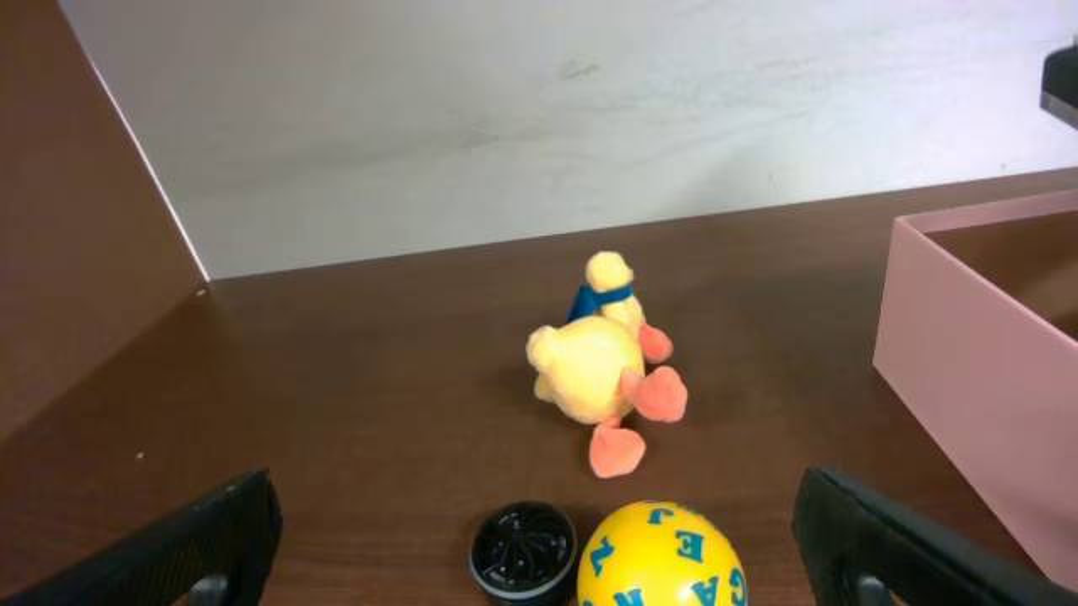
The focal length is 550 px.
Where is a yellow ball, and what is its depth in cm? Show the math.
Location: (661, 561)
Edge pixels: (583, 553), (735, 553)
Apparent span = 735 - 583 = 152 px
Real span ≈ 6.0 cm
Distance from the camera = focal length * real span / apparent span = 550 * 6.0 / 152 = 21.7 cm
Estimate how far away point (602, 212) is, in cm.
62.2
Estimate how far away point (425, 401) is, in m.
0.410
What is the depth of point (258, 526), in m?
0.090
